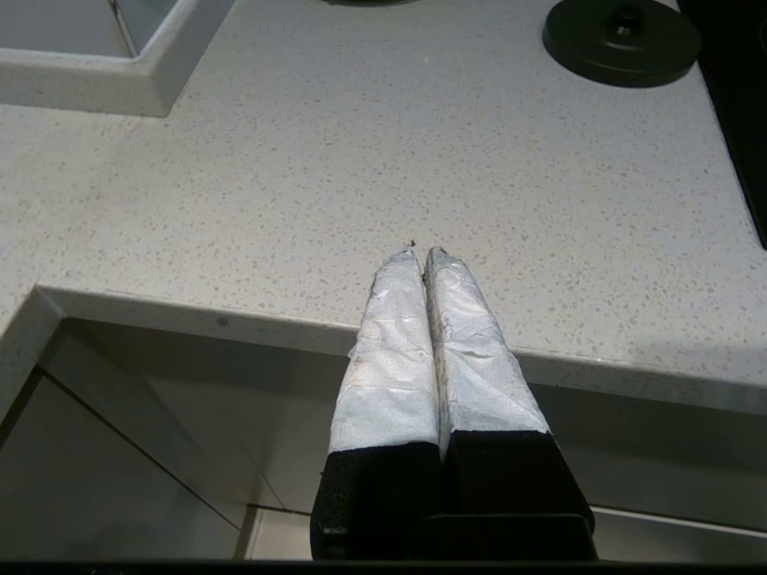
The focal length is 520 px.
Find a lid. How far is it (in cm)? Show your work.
Position in the image: (625, 42)
Endpoints: (544, 43), (700, 43)
Apparent size = 700 − 544 = 156 px
Actual size ≈ 14.2 cm
Distance from the camera = focal length × actual size ÷ apparent size = 520 × 14.2 ÷ 156 = 47.3 cm
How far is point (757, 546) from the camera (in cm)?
64.9
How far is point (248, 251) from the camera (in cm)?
36.1
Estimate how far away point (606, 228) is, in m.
0.369
